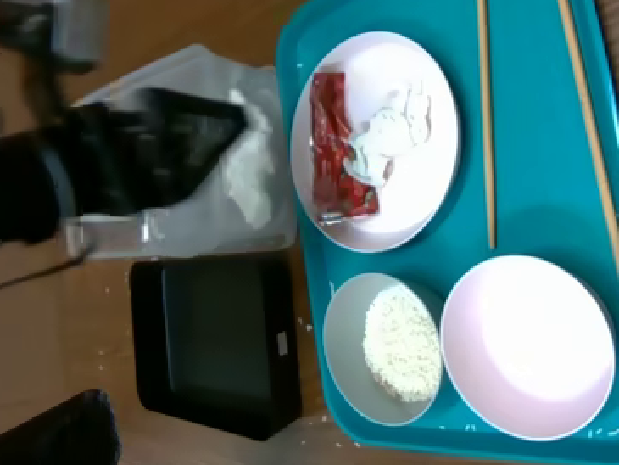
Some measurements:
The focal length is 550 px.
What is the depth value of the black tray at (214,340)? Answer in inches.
roughly 26.4 in
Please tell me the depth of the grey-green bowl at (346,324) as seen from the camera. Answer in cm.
roughly 48.9 cm
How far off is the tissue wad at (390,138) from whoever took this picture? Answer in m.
roughly 0.466 m
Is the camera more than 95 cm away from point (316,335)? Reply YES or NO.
NO
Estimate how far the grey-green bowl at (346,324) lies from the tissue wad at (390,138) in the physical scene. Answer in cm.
roughly 16.8 cm
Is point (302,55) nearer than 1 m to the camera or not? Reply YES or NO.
YES
